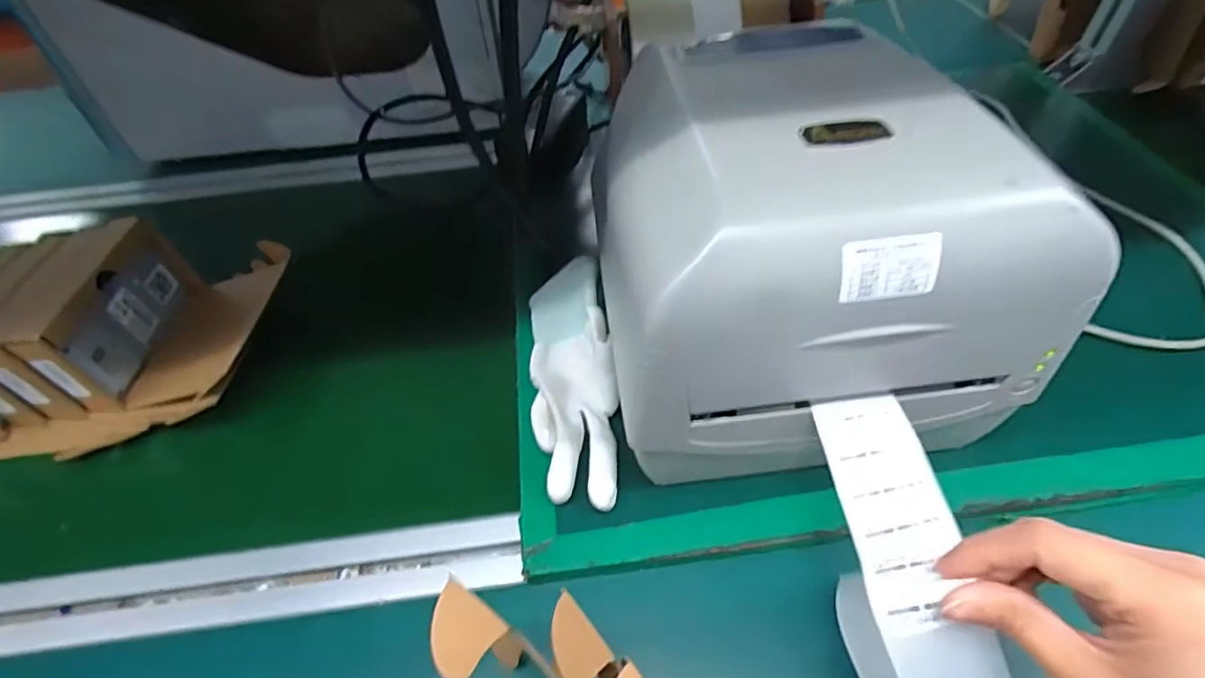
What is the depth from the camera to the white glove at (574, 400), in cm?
39.1
